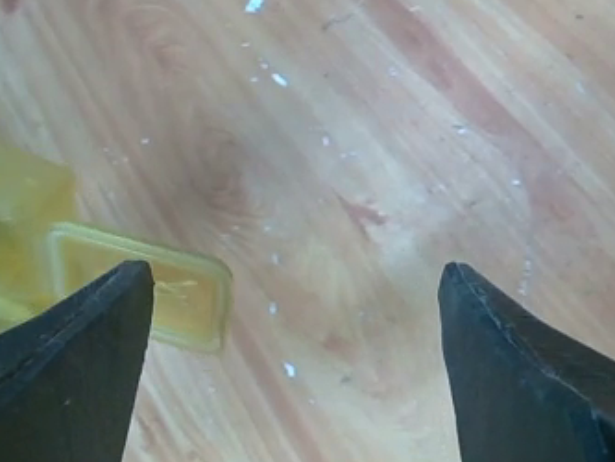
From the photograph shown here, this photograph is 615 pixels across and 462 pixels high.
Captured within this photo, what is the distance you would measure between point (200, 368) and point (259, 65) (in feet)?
0.454

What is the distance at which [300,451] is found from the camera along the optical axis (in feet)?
0.976

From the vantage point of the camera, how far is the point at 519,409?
0.291 ft

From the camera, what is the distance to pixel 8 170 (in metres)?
0.156

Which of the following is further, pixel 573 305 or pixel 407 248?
pixel 407 248

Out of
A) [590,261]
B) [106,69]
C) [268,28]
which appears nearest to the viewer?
[590,261]

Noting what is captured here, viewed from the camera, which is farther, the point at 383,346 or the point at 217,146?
the point at 217,146

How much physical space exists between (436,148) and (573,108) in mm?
53

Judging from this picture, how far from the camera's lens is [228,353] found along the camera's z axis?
1.046ft

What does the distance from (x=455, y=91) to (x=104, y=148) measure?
184 millimetres

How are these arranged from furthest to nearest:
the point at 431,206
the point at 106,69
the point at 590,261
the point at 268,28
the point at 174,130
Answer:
the point at 106,69 → the point at 174,130 → the point at 268,28 → the point at 431,206 → the point at 590,261

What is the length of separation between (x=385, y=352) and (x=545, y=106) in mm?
112

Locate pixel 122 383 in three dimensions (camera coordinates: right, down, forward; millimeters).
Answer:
(-33, 27, 131)

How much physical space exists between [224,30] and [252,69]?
27mm

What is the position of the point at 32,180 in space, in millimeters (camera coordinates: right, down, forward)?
(-59, -11, 155)

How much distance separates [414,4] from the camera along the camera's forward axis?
28.9cm

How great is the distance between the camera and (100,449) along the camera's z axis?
119 millimetres

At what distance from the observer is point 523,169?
10.33 inches

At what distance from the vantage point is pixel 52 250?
0.508 ft

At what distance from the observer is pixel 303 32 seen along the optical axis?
31.3cm

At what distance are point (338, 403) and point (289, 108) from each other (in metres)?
0.126

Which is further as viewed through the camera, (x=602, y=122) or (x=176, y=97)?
(x=176, y=97)

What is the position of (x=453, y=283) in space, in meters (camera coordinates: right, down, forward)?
(0.027, 0.010, 0.134)
